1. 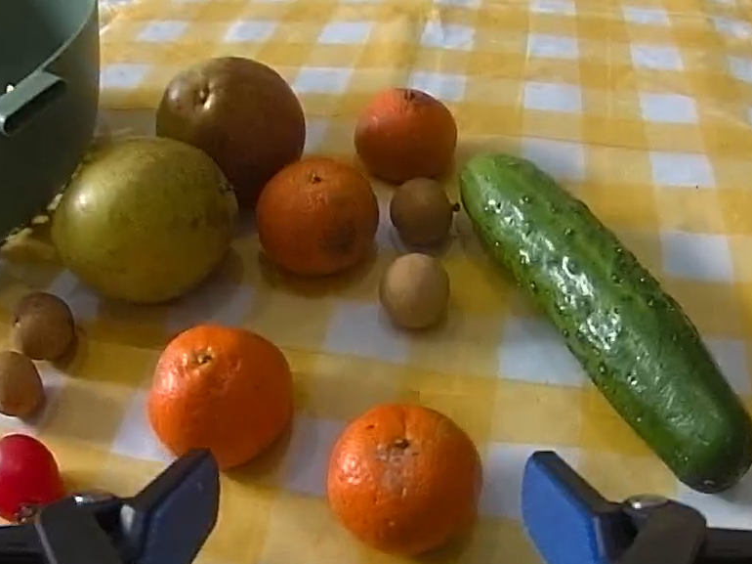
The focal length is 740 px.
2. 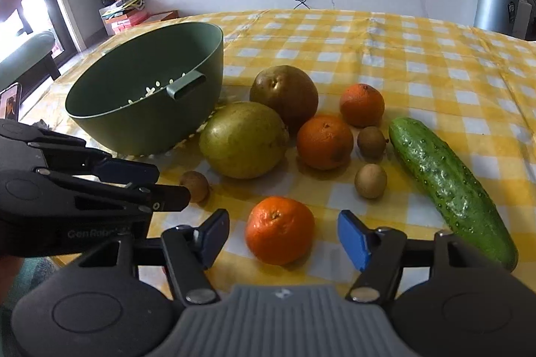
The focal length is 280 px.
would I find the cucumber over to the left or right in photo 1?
right
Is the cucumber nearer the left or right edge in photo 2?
right
